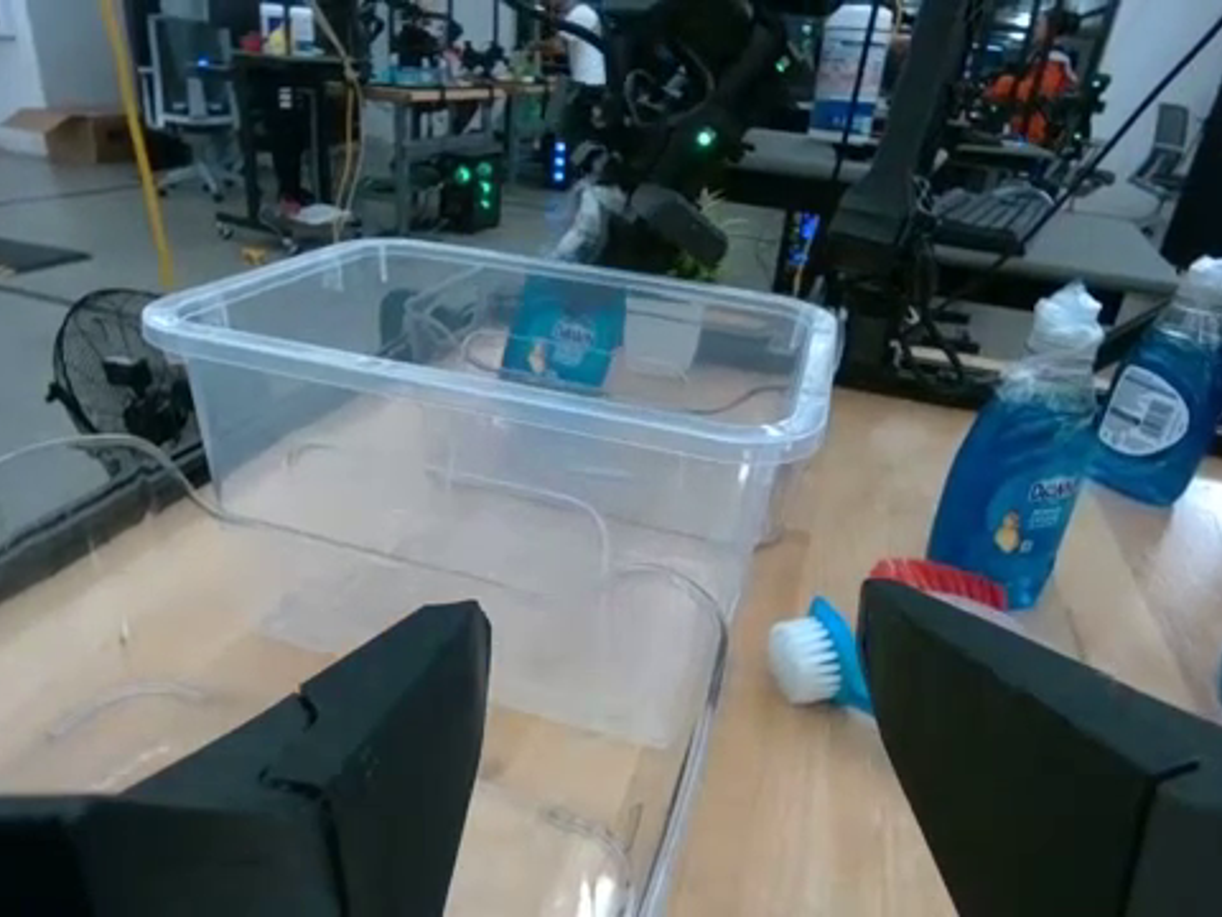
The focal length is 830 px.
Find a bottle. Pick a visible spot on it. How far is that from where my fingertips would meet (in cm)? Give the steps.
Where the fingertips would meet: pixel (668, 611), depth ≈ 11.0 cm
Bottle: pixel (1019, 472), depth ≈ 40.8 cm
Ahead = object depth - fingertip depth = 40.8 - 11.0 = 29.8 cm
Right of the fingertips ≈ 20.2 cm
Down from the fingertips ≈ -1.7 cm
Straight-line distance = √(ahead² + right² + down²) = √(29.8² + 20.2² + (-1.7)²) = 36.0 cm
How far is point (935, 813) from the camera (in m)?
0.088
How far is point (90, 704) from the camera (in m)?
0.335
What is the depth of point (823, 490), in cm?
56.2
